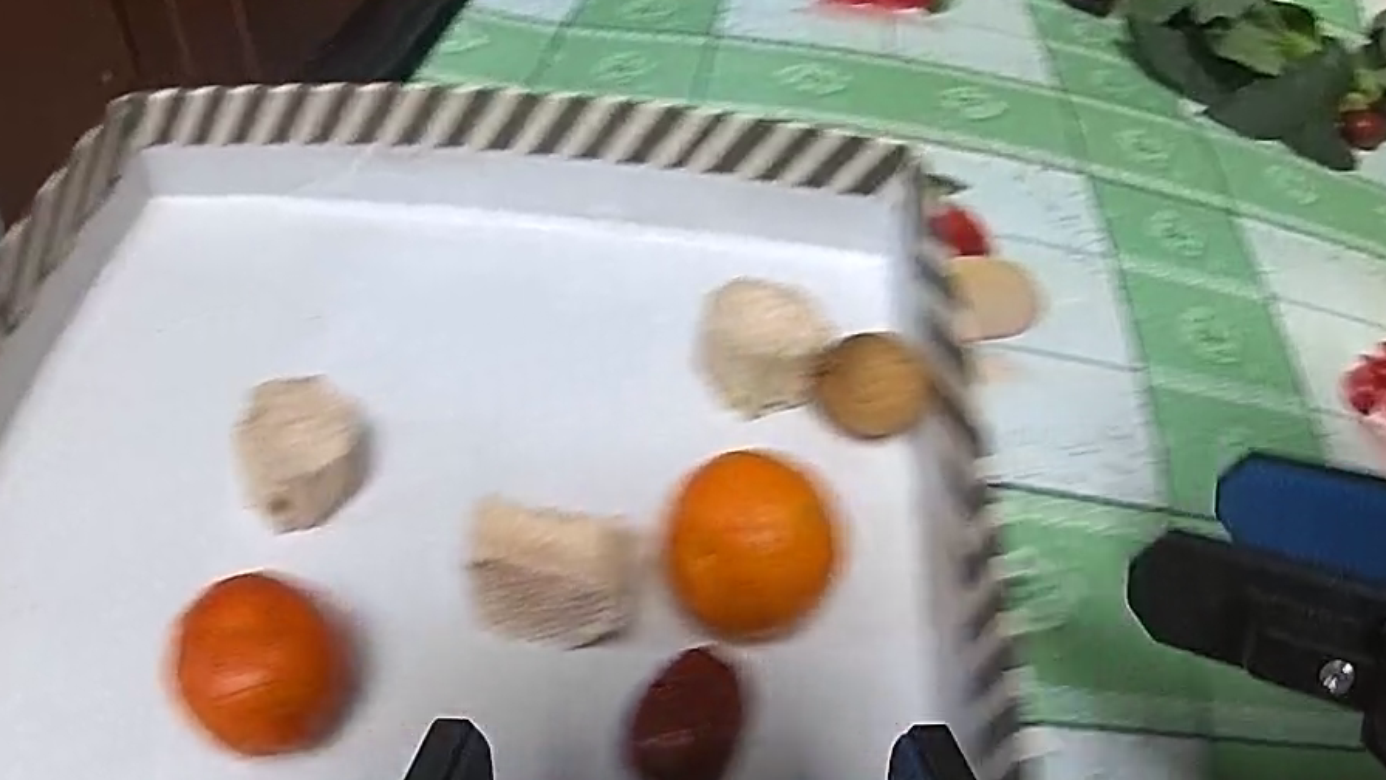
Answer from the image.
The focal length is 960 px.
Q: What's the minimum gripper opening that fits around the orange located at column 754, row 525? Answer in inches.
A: 1.2
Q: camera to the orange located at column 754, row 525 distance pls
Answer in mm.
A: 166
